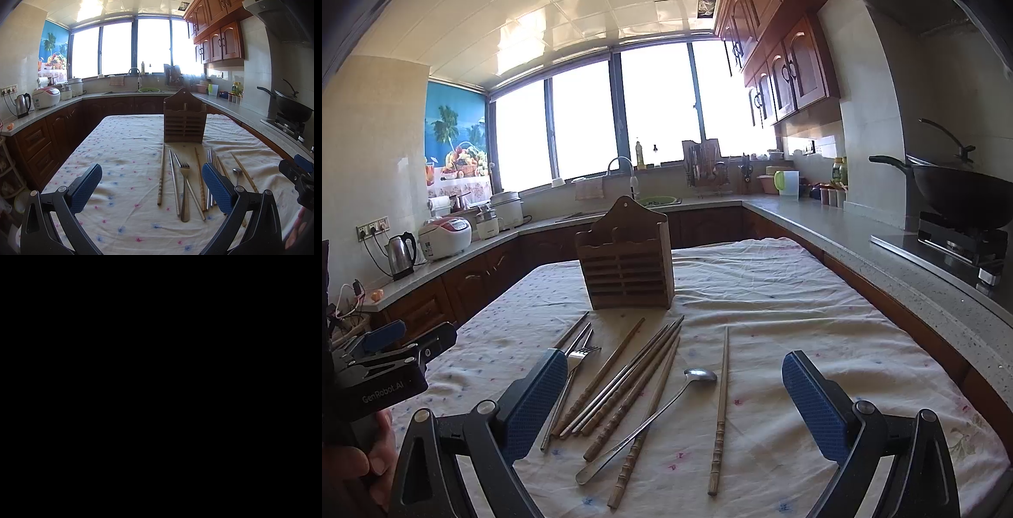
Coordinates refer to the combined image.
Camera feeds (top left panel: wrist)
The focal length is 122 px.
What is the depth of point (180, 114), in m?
0.376
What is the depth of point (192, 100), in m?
0.414
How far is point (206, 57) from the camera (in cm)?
133.0
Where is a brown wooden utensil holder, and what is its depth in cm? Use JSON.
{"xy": [184, 121], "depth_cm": 38.4}
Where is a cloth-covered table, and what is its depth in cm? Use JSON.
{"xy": [121, 149], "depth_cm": 37.1}
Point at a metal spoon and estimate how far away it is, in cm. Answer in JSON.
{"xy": [238, 173], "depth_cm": 24.5}
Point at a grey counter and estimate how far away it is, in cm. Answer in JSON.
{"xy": [64, 104], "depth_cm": 101.1}
